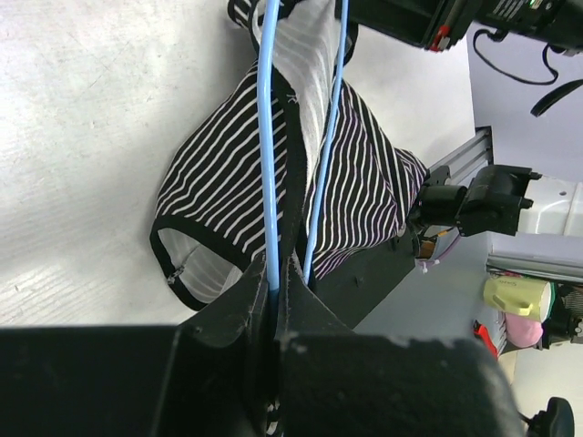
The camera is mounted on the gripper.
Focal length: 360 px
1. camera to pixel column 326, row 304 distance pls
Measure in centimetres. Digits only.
43
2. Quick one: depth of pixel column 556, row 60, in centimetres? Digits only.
61
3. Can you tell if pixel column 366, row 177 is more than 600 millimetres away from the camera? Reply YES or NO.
NO
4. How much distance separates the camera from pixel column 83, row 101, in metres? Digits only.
0.24
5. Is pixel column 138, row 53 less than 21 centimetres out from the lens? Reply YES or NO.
NO
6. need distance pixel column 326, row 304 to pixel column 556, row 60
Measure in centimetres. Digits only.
59
